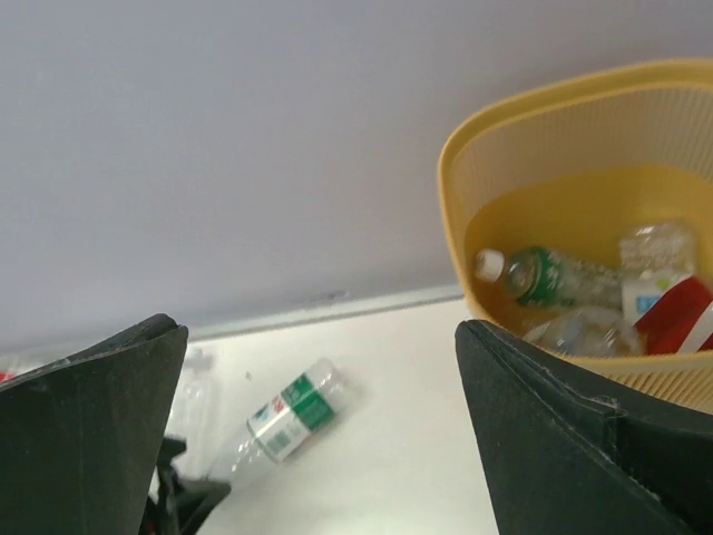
<question>Quick one: is the gripper right or left of the white cap near (x=489, y=265) in the frame?</question>
<answer>left</answer>
<question>If the robot picked up the white cap near (x=489, y=265), would it need to carry it left or right to reach the pale label near (x=641, y=299)?</question>
<answer>right</answer>
<question>Which side of the image should the bin near (x=626, y=78) move toward to become horizontally centred?</question>
<answer>left</answer>
